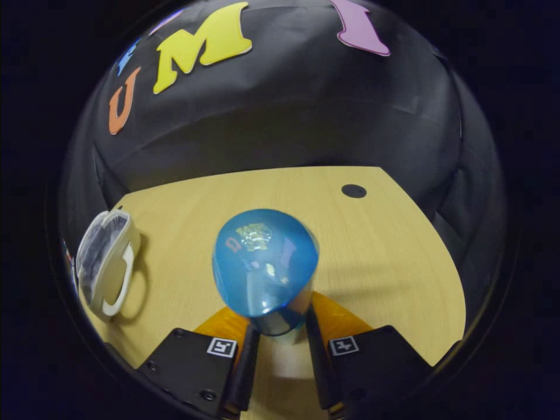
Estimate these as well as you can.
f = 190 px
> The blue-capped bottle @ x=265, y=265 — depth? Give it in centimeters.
6.3 cm.
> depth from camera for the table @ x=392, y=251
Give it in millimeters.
228 mm.
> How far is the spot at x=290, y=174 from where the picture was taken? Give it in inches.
18.3 in.
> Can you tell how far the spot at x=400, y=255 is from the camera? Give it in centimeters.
21.8 cm.
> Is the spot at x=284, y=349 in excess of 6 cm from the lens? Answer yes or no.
Yes.
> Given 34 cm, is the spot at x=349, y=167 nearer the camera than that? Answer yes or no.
No.
